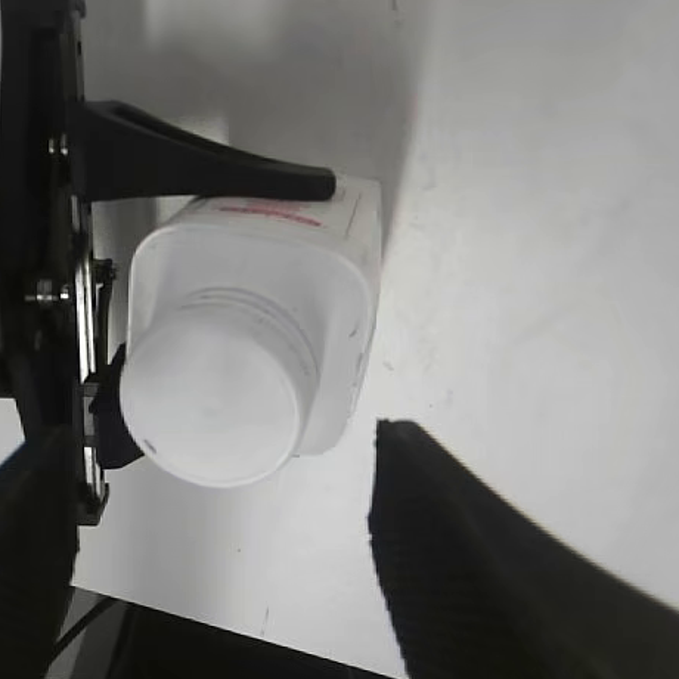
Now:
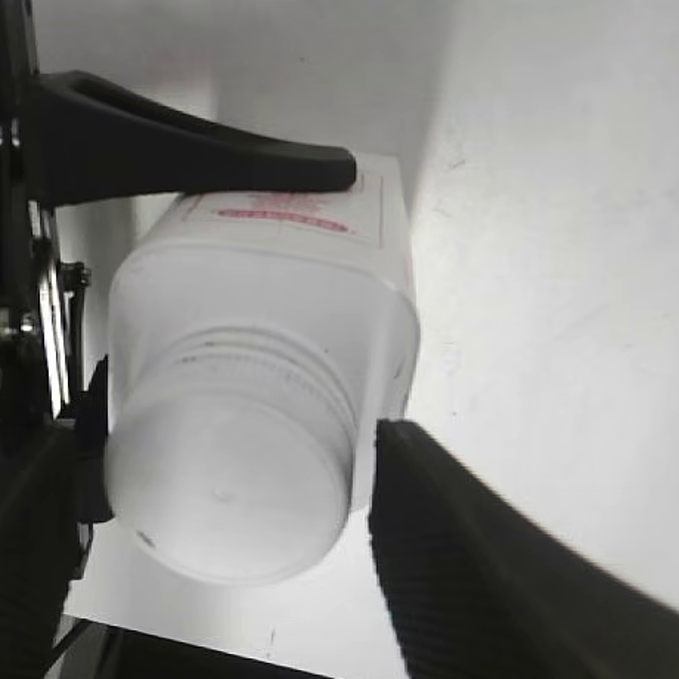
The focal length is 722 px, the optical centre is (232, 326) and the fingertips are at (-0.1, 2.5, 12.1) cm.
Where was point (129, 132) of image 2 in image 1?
[154, 144]
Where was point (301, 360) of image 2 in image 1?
[273, 312]
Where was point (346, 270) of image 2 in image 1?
[314, 249]
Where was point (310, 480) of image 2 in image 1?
[276, 400]
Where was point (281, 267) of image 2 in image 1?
[263, 246]
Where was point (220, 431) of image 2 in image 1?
[210, 357]
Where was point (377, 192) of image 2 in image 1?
[353, 203]
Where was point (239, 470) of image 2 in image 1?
[223, 388]
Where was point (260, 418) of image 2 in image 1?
[238, 348]
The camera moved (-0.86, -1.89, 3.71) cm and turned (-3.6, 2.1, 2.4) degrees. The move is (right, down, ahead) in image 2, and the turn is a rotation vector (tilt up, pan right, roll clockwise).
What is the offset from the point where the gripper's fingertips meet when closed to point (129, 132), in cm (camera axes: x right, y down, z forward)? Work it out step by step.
Same point in image 1: (154, 144)
Lens distortion: small
With the camera's turn undone = (154, 144) rotated by (3.6, -2.1, -2.4) degrees = (117, 98)
Parallax in y = 98 − 132 = -34 px
Pixels from centre = 98 − 326 = -228 px
Depth = (focal length × move down − pixels from centre × move ahead) ÷ parallax = (722 × (-1.89) − (-228) × 3.71) ÷ (-34) = (-1364.58 − (-845.88)) ÷ (-34) = -518.7 ÷ (-34) = 15.3 cm
Right of the camera = (x − centre x) × depth ÷ focal length = (129 − 232) × 15.3 ÷ 722 = -2.2 cm
Down from the camera = (y − centre y) × depth ÷ focal length = (132 − 326) × 15.3 ÷ 722 = -4.1 cm
Offset = (right, down, depth) − fingertips = (-2.2, -4.1, 15.3) − (-0.1, 2.5, 12.1) = (-2.1, -6.6, 3.2) cm
Between the fingers? no
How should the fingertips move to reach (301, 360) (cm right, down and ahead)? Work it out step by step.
Same point in image 1: (273, 312)
Lens distortion: small
With the camera's turn undone = (273, 312) rotated by (3.6, -2.1, -2.4) degrees = (245, 265)
Parallax in y = 265 − 360 = -95 px
Pixels from centre = 265 − 326 = -61 px
Depth = (focal length × move down − pixels from centre × move ahead) ÷ parallax = (722 × (-1.89) − (-61) × 3.71) ÷ (-95) = (-1364.58 − (-226.31)) ÷ (-95) = -1138.27 ÷ (-95) = 12.0 cm
Right of the camera = (x − centre x) × depth ÷ focal length = (301 − 232) × 12.0 ÷ 722 = 1.1 cm
Down from the camera = (y − centre y) × depth ÷ focal length = (360 − 326) × 12.0 ÷ 722 = 0.6 cm
Offset = (right, down, depth) − fingertips = (1.1, 0.6, 12.0) − (-0.1, 2.5, 12.1) = (1.2, -1.9, -0.1) cm
Between the fingers? no
